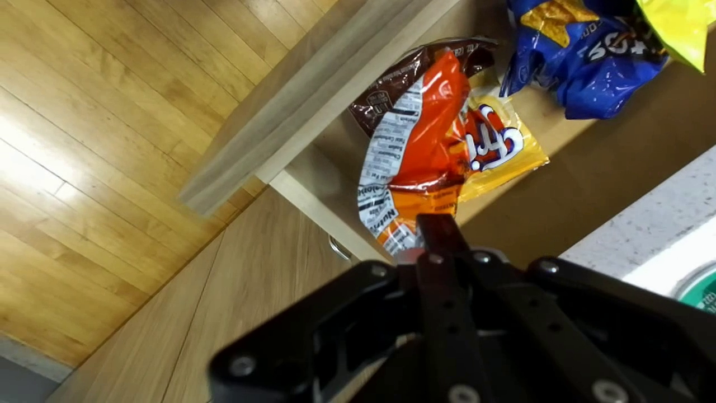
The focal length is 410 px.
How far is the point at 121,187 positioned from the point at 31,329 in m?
0.583

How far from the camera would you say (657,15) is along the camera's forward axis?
0.212 metres

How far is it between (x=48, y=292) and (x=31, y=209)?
0.877 feet

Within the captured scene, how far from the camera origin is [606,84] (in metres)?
0.259

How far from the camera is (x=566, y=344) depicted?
83 millimetres

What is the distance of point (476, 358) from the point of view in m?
0.078

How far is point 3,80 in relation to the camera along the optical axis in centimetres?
92.2

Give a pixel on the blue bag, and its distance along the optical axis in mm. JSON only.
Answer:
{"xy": [593, 62], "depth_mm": 260}

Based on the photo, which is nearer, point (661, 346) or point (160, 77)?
point (661, 346)

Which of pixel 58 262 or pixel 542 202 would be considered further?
pixel 58 262

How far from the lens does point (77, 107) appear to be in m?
0.954

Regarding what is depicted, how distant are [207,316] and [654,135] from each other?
0.674 metres

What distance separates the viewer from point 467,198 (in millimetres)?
330

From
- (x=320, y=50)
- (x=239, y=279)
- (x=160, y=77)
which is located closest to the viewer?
(x=320, y=50)

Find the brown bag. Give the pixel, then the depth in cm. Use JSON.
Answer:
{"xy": [386, 94], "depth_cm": 28.5}

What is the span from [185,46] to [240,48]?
119 millimetres

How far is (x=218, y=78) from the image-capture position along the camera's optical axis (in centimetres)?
94.0

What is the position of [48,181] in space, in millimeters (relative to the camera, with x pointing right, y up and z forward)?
(-787, 50, 1034)

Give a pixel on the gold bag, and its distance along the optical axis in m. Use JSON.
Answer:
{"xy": [494, 139], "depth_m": 0.291}

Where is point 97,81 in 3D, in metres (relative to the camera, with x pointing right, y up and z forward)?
(-0.596, 0.271, 0.930)
